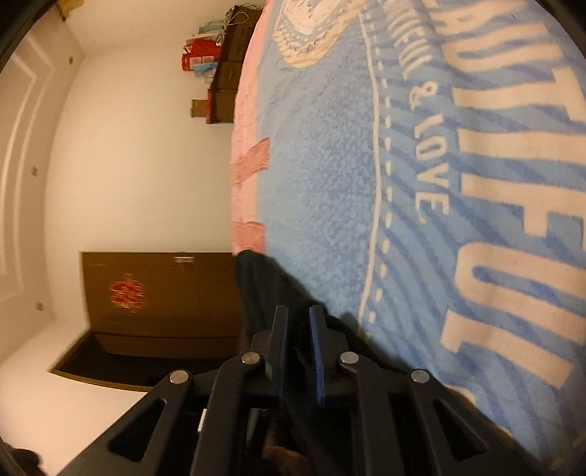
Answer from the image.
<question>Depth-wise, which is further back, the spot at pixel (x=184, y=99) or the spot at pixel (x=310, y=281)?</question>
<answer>spot at pixel (x=184, y=99)</answer>
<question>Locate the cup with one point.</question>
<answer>Not visible.</answer>
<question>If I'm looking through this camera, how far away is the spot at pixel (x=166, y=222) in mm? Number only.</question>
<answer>1881</answer>
